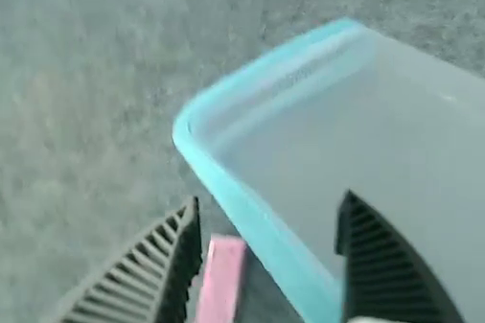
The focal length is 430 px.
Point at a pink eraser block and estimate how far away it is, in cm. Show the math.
Position in the image: (217, 302)
Opposite edges: (198, 304), (236, 312)
Size in pixels = √((236 - 198)² + (312 - 304)²) = 39 px
Physical size ≈ 1.7 cm
Depth = focal length × physical size / size in pixels = 430 × 1.7 / 39 = 18.7 cm
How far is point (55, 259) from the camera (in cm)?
21.5
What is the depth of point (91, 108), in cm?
25.0
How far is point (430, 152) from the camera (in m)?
0.218
